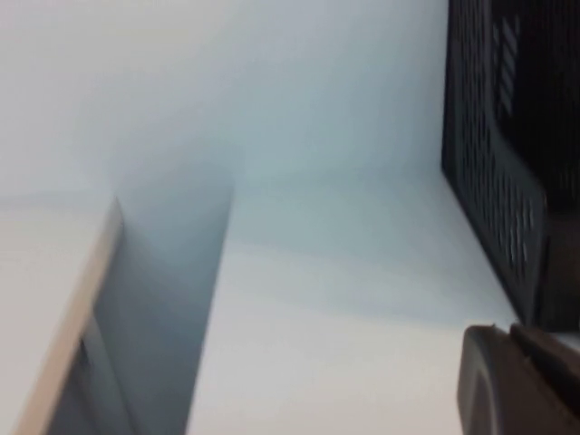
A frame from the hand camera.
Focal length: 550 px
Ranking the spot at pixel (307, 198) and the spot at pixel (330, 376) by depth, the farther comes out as the spot at pixel (307, 198).
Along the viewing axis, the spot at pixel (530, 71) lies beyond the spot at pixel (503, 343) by 31.2 centimetres.
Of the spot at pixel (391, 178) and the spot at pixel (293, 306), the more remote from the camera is the spot at pixel (391, 178).
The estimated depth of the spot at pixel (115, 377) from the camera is 58.3 centimetres.
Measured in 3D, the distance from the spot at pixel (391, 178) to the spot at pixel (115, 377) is 36.0 centimetres.
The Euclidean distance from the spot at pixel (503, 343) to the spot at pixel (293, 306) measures 32.1 centimetres.
